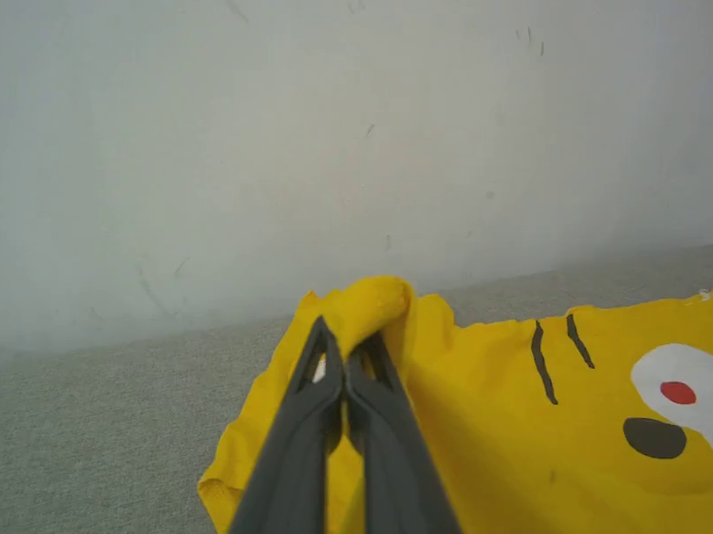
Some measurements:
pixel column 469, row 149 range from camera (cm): 46.0
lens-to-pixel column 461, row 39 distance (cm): 39.5
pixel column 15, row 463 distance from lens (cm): 24.1
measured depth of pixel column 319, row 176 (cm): 43.5
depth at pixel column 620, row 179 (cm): 53.8
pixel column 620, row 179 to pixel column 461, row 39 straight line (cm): 29.2
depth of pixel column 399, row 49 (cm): 38.6
